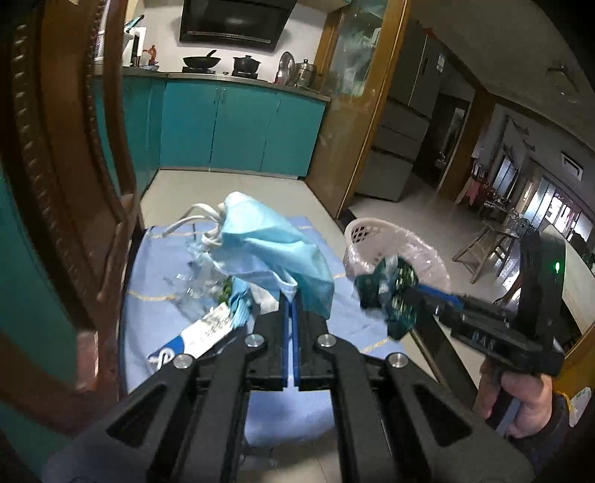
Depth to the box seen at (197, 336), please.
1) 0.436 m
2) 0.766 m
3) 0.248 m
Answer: 3
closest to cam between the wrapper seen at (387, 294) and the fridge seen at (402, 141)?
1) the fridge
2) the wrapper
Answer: 2
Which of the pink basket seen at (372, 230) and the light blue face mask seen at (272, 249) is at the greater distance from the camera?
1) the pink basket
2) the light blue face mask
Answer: 1
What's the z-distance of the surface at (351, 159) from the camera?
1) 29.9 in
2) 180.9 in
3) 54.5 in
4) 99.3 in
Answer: 3
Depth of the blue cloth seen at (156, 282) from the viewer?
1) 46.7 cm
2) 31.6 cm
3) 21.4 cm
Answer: 2
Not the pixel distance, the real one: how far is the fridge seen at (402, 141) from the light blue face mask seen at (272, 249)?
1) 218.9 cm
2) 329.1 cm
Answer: 1
